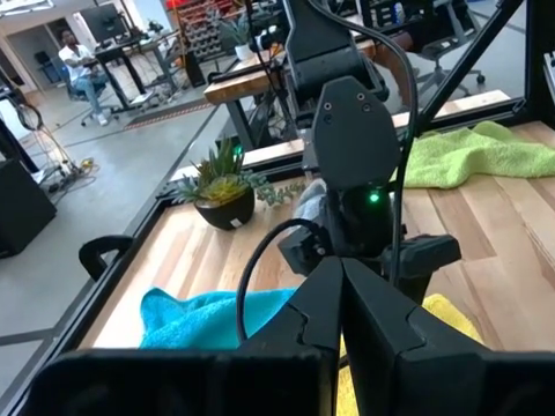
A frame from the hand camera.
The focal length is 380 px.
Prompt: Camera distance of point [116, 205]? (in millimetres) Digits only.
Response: 3413

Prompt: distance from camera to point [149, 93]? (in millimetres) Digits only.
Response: 5651

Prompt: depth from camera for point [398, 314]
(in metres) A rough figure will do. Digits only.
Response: 0.07

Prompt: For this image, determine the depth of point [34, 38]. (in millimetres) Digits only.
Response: 4927

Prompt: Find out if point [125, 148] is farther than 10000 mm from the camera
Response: No.

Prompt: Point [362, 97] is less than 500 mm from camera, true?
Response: Yes.

